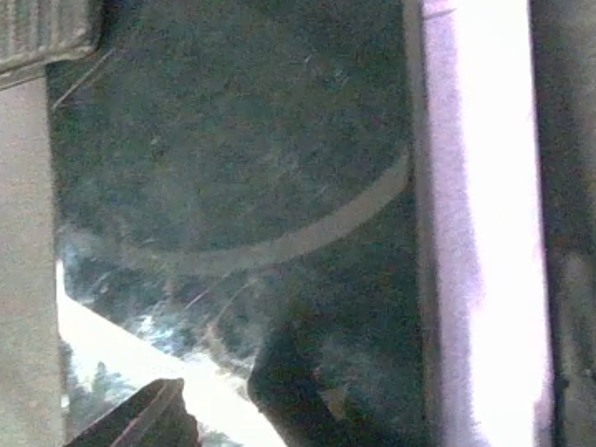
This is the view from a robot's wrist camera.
Determine whether the surface at (533, 202) or the surface at (204, 288) is closer to the camera. Tell me briefly. Answer: the surface at (533, 202)
Quick one: depth of the surface at (270, 133), in millimeters? Tell me briefly. Answer: Approximately 110 millimetres.
What's the depth of the surface at (219, 100) in this frame, in millimeters? Tell me briefly. Answer: 115 millimetres, roughly.
Please report the distance between the lens and the surface at (426, 28). Use millimeters. Tell me briefly. Answer: 101 millimetres from the camera.
Give me the depth of the surface at (207, 340). Use millimeters. Tell me briefly. Answer: Roughly 116 millimetres.
